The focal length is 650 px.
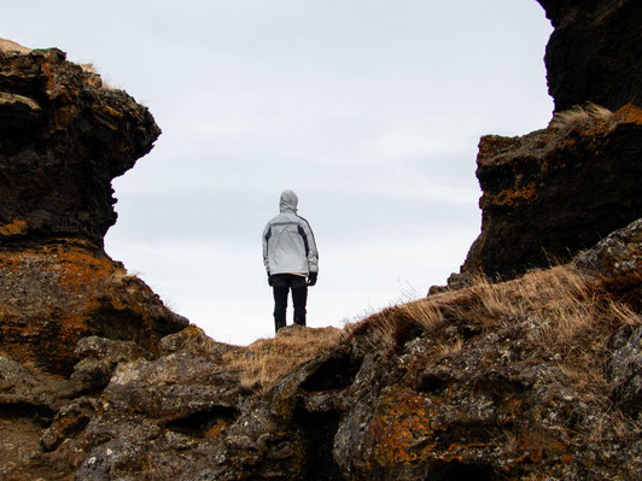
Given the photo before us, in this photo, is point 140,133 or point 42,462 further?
point 140,133

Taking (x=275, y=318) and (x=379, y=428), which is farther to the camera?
(x=275, y=318)

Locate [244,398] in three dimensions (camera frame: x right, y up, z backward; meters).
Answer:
(-1.10, -2.26, -9.35)

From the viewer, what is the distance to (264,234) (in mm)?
13445

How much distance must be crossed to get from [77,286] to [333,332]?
540cm

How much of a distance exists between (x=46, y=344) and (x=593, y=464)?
1020cm

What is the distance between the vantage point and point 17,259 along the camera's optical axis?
12617mm

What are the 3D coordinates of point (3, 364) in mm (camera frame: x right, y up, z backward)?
(-5608, -2188, -11338)

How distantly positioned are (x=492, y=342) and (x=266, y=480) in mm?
3279

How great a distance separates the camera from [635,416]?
188 inches

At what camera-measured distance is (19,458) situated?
979 cm

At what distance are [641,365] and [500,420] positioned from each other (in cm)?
126

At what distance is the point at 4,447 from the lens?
392 inches

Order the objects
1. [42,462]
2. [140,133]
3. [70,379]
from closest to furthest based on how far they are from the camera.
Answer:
[42,462] < [70,379] < [140,133]

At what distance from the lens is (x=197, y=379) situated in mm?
9972

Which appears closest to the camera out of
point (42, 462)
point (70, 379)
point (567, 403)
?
point (567, 403)

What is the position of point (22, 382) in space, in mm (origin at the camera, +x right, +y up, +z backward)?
(-5214, -2481, -11247)

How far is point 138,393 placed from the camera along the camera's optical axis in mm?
9812

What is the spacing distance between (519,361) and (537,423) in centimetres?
80

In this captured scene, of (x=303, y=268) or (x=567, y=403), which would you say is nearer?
(x=567, y=403)

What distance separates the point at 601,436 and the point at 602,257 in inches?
91.2

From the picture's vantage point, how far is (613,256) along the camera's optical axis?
646 centimetres

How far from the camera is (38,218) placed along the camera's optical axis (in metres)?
13.4
